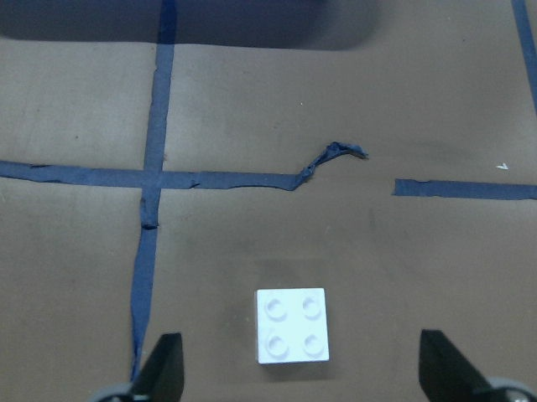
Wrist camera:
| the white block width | 0.032 m |
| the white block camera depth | 0.179 m |
